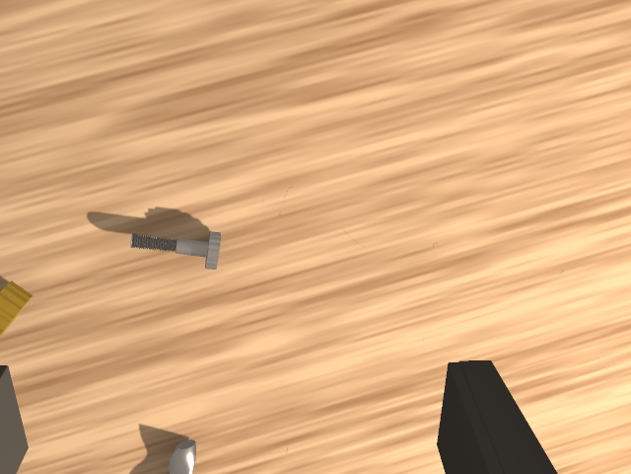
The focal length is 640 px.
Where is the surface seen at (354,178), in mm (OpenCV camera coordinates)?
(15, -23, 253)

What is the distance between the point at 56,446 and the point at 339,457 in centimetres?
11.8

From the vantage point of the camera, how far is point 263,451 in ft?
0.885

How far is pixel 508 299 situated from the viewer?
276 millimetres

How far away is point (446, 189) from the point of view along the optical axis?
0.261 m

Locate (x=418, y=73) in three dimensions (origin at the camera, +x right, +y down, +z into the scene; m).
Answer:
(0.040, -0.064, 0.250)

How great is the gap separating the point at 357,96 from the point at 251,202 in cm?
5.8

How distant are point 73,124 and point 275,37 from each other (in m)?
0.082

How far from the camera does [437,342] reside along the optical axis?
274mm

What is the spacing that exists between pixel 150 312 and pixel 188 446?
0.057m

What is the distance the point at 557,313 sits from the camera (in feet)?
0.922

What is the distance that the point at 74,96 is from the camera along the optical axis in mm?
229

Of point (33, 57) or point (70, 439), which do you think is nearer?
point (33, 57)

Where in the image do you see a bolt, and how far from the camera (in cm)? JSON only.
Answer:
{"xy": [182, 246], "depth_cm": 23.7}

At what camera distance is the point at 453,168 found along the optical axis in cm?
26.0

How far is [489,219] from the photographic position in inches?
10.51
